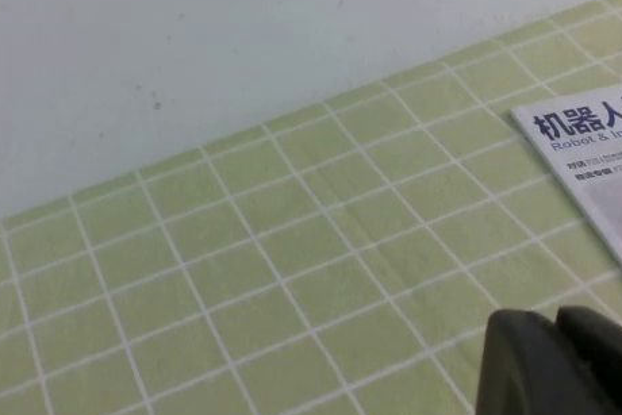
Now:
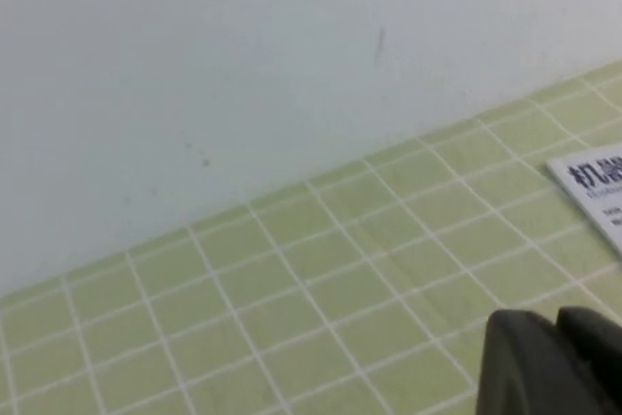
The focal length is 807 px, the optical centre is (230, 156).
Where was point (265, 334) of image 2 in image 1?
[214, 290]
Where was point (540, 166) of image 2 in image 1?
[504, 114]
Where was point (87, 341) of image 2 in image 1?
[25, 294]
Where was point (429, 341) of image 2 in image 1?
[383, 299]
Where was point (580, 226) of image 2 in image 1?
[543, 179]
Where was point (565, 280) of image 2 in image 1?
[525, 236]
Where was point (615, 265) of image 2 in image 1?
[576, 222]
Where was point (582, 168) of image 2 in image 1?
[547, 117]
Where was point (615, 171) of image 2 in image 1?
[581, 121]
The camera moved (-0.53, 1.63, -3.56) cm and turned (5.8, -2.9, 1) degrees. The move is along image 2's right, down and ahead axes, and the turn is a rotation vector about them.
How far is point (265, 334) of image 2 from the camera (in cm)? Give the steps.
Same point in image 1: (214, 290)
Lens distortion: small
Without the rotation = (214, 290) rotated by (-5.8, 2.9, -1) degrees = (258, 376)
Disparity in y = 376 - 334 = 42 px
Pixels from centre = 376 - 156 = 220 px
Depth = (focal length * move down - pixels from centre * move ahead) / disparity = (807 * 1.63 - 220 * (-3.56)) / 42 = (1315.41 - (-783.2)) / 42 = 2098.61 / 42 = 50.0 cm
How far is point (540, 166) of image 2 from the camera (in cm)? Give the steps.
Same point in image 1: (504, 114)
Lens distortion: small
Without the rotation = (504, 114) rotated by (-5.8, 2.9, -1) degrees = (550, 191)
Disparity in y = 191 - 166 = 25 px
Pixels from centre = 191 - 156 = 35 px
Depth = (focal length * move down - pixels from centre * move ahead) / disparity = (807 * 1.63 - 35 * (-3.56)) / 25 = (1315.41 - (-124.6)) / 25 = 1440.01 / 25 = 57.6 cm
